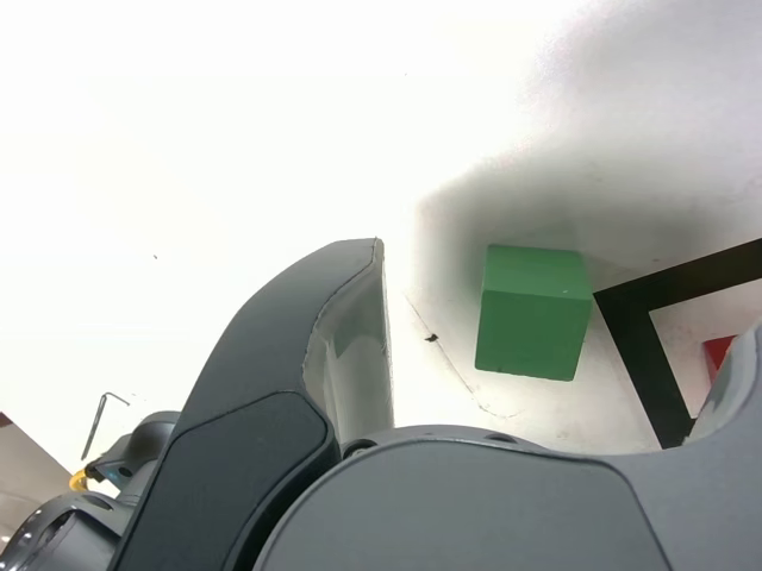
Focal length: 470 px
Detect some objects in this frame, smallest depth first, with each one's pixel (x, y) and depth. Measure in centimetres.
green cube: [536, 303]; 17.4 cm
red block: [714, 350]; 20.2 cm

